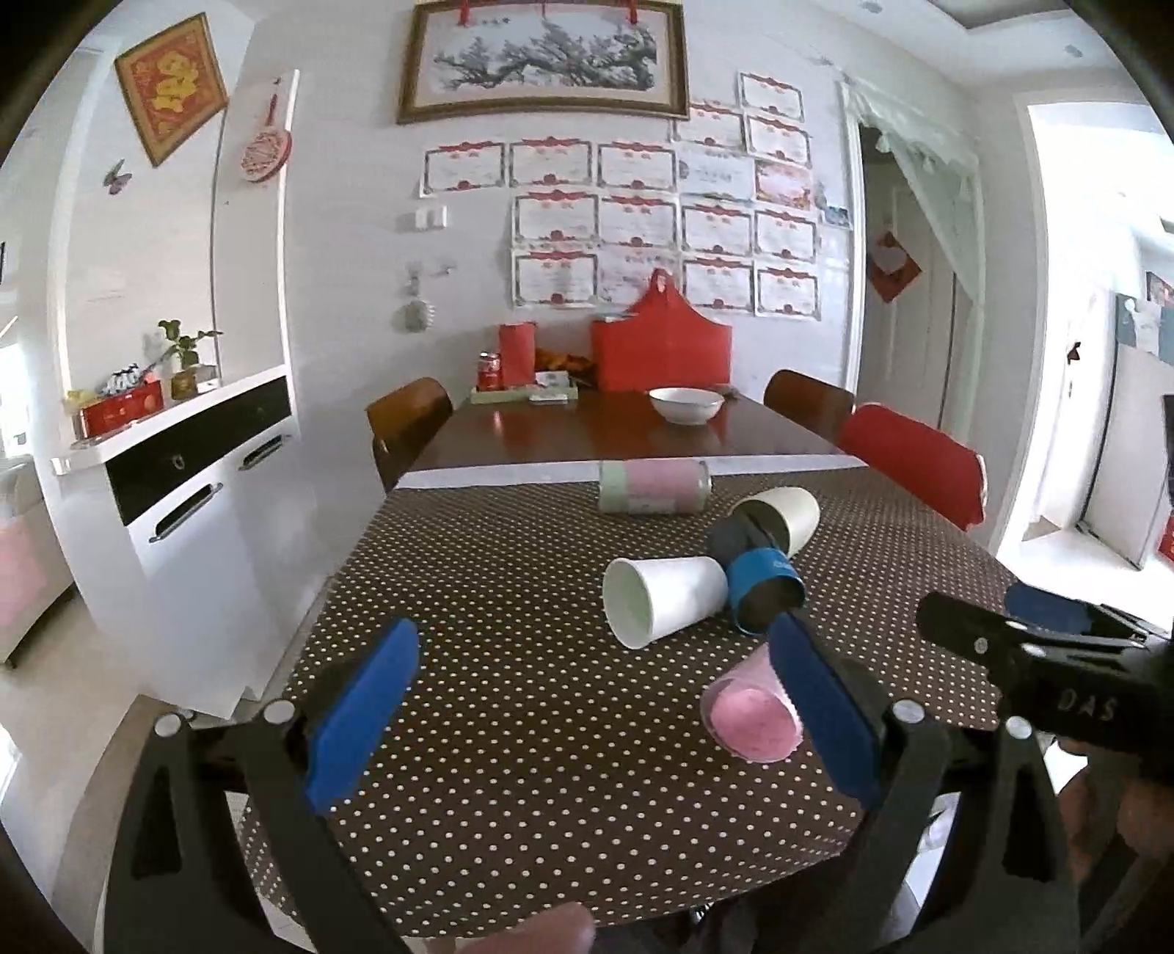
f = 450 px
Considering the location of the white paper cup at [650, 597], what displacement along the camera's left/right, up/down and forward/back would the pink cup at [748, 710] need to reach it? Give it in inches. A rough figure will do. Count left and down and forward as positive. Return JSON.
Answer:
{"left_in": 2, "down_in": -2, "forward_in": 3}
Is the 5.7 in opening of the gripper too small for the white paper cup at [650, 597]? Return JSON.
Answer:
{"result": false}
